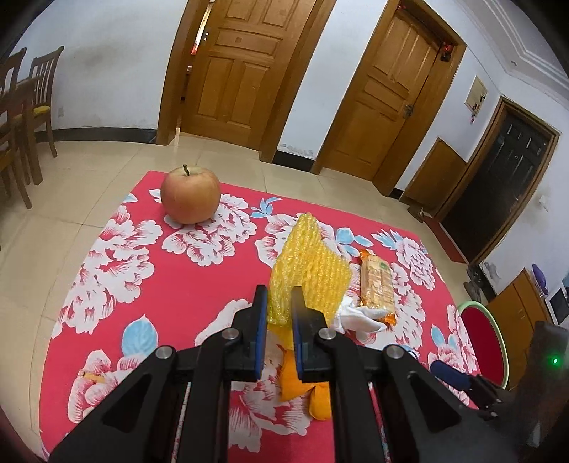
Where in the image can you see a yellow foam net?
[308,270]

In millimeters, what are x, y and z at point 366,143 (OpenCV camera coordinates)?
(867, -940, 1972)

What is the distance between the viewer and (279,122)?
1.525 m

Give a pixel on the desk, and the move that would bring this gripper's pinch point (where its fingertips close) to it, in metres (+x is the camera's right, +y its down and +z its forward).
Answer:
(170, 285), offset (-0.102, 0.011, 0.049)

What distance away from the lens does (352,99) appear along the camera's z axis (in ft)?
4.697

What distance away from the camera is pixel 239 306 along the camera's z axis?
190mm

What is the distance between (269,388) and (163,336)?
3.69 inches

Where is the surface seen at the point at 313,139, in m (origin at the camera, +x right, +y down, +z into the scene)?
(0.263, -0.792, 1.662)

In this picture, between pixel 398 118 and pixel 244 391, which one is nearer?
pixel 244 391

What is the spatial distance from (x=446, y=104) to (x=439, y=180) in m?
0.930

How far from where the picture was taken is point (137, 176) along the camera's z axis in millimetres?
1110

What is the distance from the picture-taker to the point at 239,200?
30.7 centimetres

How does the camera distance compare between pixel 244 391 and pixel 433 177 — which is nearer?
pixel 244 391

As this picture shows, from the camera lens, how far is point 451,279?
4.788ft

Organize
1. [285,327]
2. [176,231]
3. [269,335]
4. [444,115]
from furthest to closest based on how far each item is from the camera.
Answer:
[444,115] > [176,231] > [269,335] > [285,327]

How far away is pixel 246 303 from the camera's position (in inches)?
7.67

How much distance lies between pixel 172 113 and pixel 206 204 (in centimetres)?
166.7

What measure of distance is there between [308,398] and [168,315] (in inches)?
5.36

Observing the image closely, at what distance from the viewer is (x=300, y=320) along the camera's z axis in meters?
0.087
